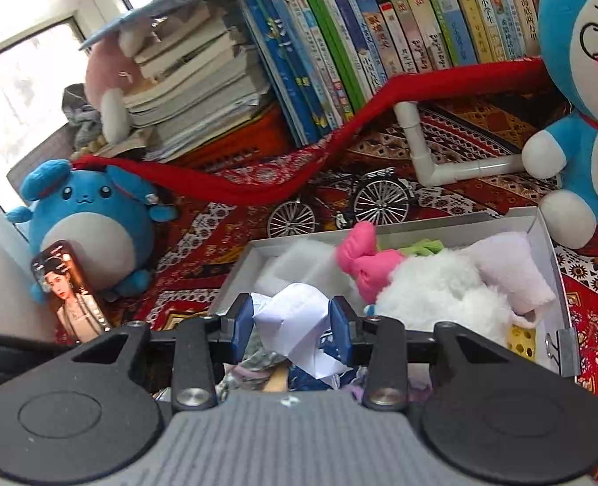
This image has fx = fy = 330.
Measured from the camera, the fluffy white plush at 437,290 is 166 millimeters away.
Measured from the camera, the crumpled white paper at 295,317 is 141 millimeters away.
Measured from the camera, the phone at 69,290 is 359 millimeters away.
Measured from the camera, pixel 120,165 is 390 millimeters away.
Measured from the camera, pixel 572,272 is 196 millimeters away.
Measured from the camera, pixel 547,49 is 155 millimeters away.
